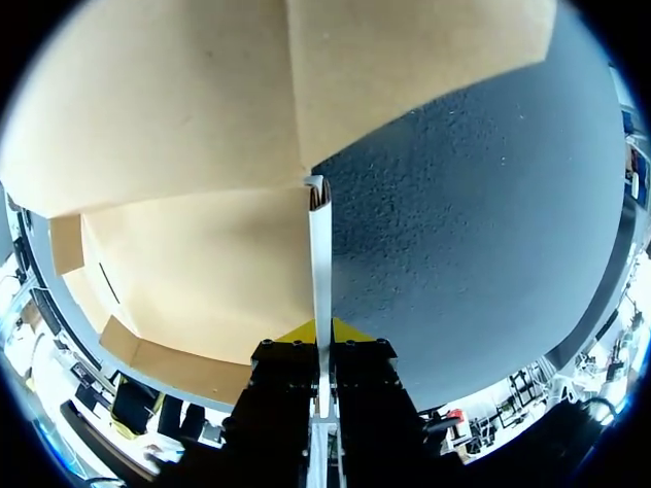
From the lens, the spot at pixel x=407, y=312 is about 0.12 m away.
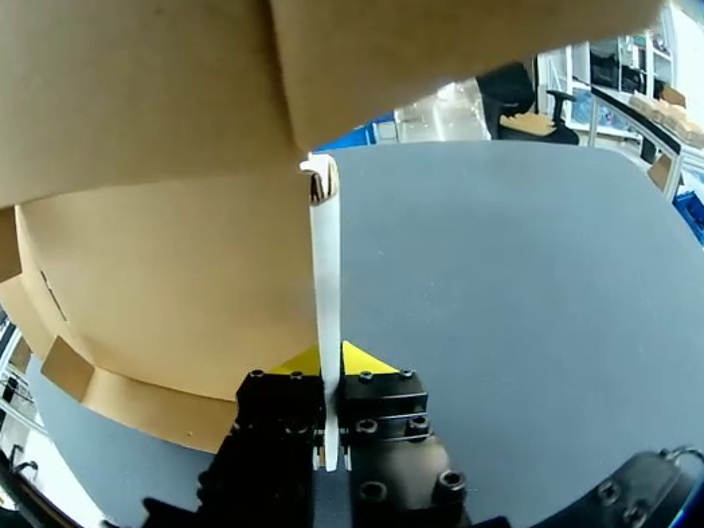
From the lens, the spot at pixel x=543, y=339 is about 0.19 m away.
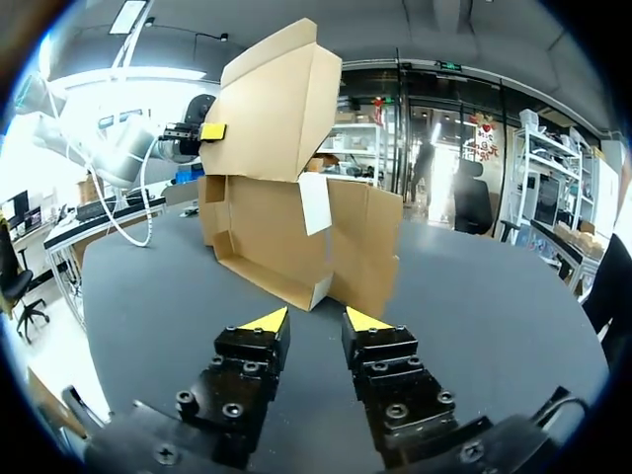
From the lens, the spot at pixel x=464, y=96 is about 1.92 m away.
